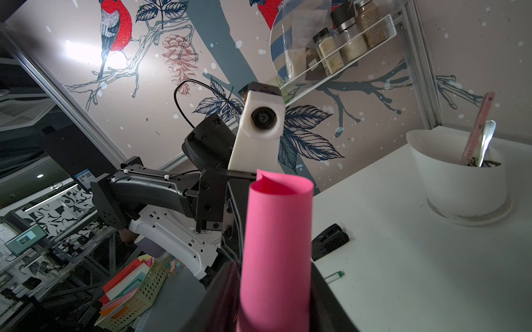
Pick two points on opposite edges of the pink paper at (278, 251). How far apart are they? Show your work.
Physical size ≈ 2.6 cm
Edge pixels: (243, 250), (311, 253)
Apparent size = √((311 - 243)² + (253 - 250)²) = 68 px
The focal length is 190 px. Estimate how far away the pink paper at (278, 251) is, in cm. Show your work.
Distance from the camera = focal length × physical size / apparent size = 190 × 2.6 / 68 = 7.3 cm
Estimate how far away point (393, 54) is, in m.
0.605
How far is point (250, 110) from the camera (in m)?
0.137
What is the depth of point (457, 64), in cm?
51.7
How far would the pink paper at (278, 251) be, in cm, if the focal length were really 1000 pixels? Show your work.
Distance from the camera = focal length × physical size / apparent size = 1000 × 2.6 / 68 = 38.2 cm
